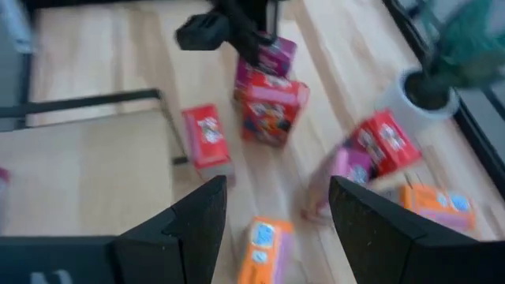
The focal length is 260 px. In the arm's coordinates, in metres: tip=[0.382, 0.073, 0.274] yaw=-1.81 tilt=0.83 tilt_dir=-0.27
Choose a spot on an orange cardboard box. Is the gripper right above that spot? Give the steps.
Orange cardboard box: at (260, 248)
Where the gripper would land: (260, 234)
Gap right in the picture ≈ 0.000 m
Gap up in the picture ≈ -0.012 m
Picture right, in the arm's axes = (cos(yaw), sin(yaw)) = (cos(-1.81), sin(-1.81)) = (-0.237, -0.972)
Picture up, in the arm's axes = (-sin(yaw), cos(yaw)) = (0.972, -0.237)
Move = gap right · picture right + gap up · picture up = 0.000 · (-0.237, -0.972) + (-0.012) · (0.972, -0.237) = (-0.012, 0.003) m
Goal = tip + move = (0.382, 0.073) + (-0.012, 0.003) = (0.370, 0.076) m
Length of the move = √((-0.012)² + 0.003²) = 0.012 m
Lined up (within 0.02 m)? 0.012 < 0.02, so yes
